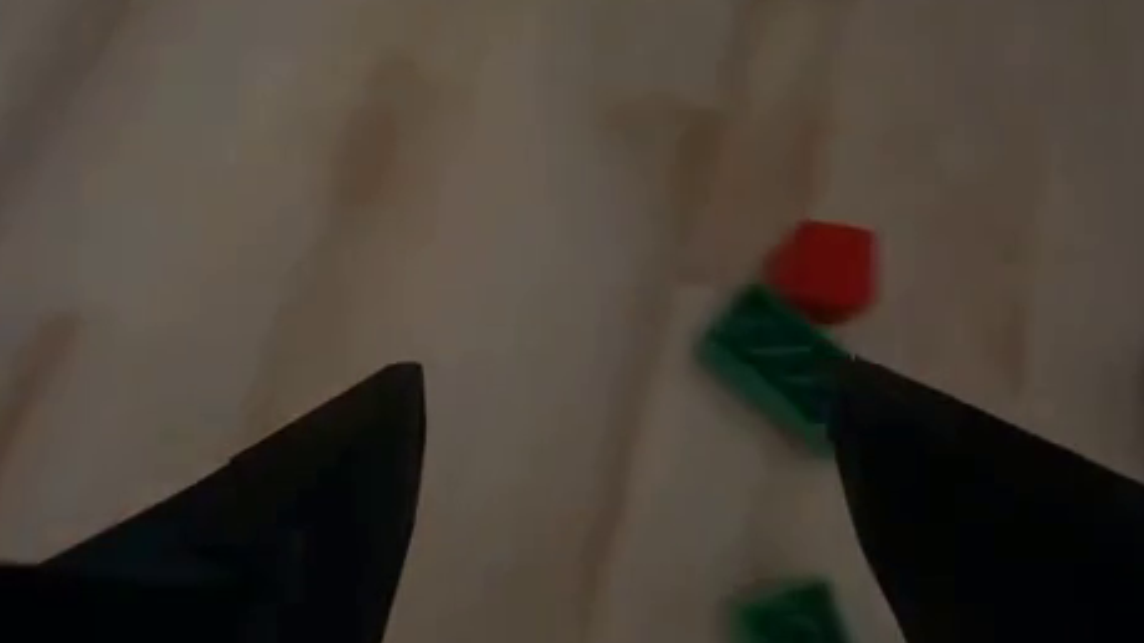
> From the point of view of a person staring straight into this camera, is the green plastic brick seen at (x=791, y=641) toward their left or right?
left
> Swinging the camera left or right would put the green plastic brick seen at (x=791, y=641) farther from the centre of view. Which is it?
left
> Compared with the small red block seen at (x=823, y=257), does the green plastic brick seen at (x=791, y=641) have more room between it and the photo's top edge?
yes
